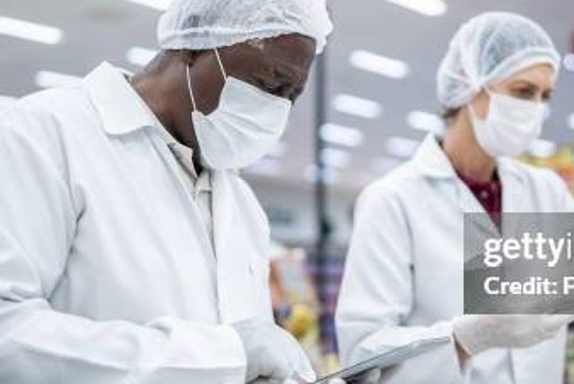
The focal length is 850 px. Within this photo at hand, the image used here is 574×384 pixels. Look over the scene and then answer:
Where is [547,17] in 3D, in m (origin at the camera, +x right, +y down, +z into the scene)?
(3.02, -2.02, 9.56)

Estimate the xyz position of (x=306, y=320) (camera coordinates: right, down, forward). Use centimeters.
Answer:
(10, 64, 434)

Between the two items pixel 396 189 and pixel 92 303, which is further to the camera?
pixel 396 189

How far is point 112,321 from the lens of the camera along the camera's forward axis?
1182 millimetres

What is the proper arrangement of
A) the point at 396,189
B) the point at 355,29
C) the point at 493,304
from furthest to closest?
the point at 355,29 > the point at 396,189 > the point at 493,304

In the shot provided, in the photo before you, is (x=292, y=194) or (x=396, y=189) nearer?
(x=396, y=189)

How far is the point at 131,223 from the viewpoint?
1309 millimetres

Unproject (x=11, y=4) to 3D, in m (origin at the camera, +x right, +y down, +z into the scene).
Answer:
(-2.54, -1.74, 8.10)

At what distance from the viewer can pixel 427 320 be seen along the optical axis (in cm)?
187

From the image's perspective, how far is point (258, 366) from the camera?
4.06ft

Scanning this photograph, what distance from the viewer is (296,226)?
23591 mm

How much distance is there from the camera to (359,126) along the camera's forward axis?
54.1 ft

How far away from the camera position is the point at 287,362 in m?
1.27

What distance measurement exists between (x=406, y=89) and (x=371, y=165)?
8436 mm

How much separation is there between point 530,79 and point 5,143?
1.21m

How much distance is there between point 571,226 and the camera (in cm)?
113

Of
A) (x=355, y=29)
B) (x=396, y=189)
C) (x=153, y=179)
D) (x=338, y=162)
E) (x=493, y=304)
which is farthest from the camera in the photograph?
(x=338, y=162)

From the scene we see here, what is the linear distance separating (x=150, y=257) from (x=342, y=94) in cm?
1249

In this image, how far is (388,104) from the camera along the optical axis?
47.0 feet

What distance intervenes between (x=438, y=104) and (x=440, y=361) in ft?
2.82

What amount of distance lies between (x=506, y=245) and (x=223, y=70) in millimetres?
577

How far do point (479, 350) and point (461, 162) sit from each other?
689 millimetres
